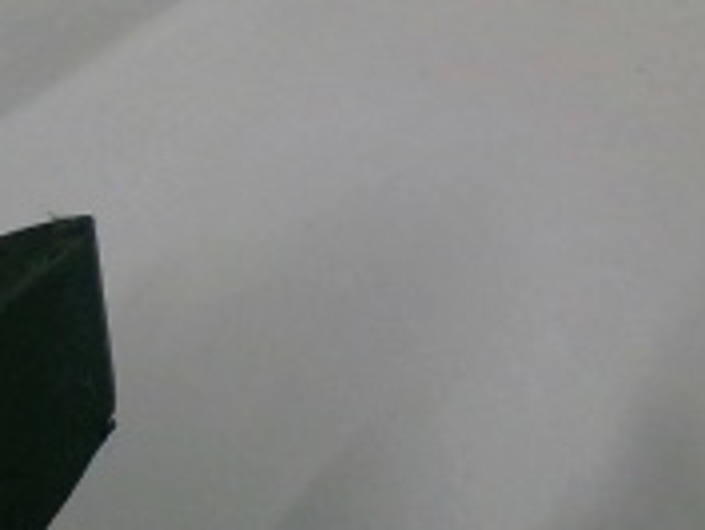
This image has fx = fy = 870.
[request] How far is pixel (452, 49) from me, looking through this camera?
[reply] 20.1 cm
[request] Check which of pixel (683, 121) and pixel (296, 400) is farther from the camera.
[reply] pixel (683, 121)
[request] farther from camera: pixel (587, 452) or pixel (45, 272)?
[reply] pixel (587, 452)
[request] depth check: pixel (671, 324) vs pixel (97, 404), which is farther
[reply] pixel (671, 324)
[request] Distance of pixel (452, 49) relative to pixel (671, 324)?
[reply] 8.4 cm
